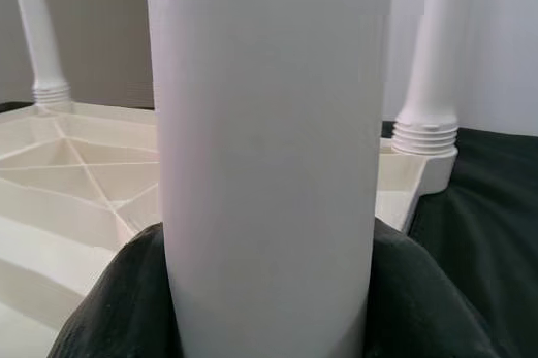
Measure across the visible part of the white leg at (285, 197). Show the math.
True size ≈ 3.4 cm
Endpoints: (162, 197), (375, 197)
Size in pixels = 375 - 162 = 213 px
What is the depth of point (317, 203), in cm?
6.1
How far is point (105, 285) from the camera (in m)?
0.067
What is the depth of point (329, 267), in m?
0.063
